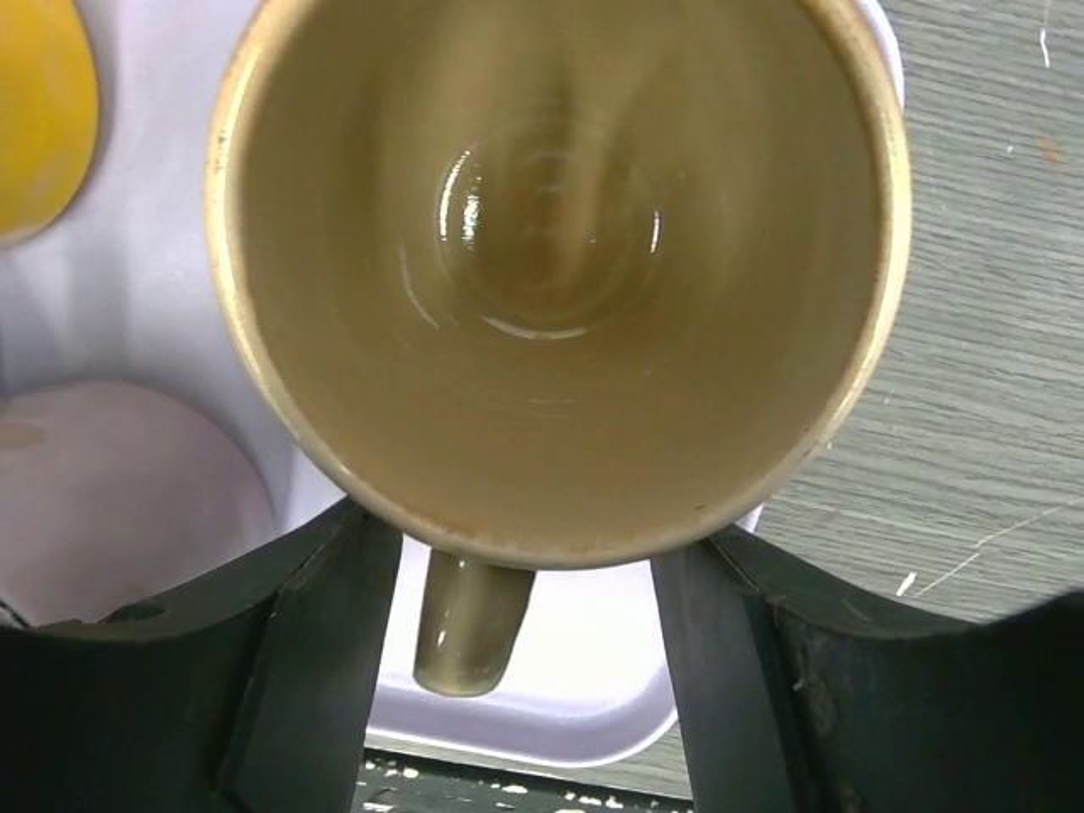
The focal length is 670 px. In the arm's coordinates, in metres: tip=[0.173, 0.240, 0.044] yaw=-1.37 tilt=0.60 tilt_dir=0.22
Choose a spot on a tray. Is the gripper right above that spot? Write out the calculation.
Tray: pixel (107, 297)
Going straight down, the gripper lands at: (523, 493)
Offset right in the picture ~ -0.106 m
Offset up in the picture ~ 0.041 m
Picture right, in the arm's axes = (cos(yaw), sin(yaw)) = (cos(-1.37), sin(-1.37)) = (0.199, -0.980)
Picture up, in the arm's axes = (-sin(yaw), cos(yaw)) = (0.980, 0.199)
Move = offset right * picture right + offset up * picture up = -0.106 * (0.199, -0.980) + 0.041 * (0.980, 0.199) = (0.019, 0.112) m
Goal = tip + move = (0.173, 0.240) + (0.019, 0.112) = (0.192, 0.352) m
Length of the move = sqrt(0.019**2 + 0.112**2) = 0.114 m
Lined up (within 0.02 m)? 0.114 >= 0.02, so no
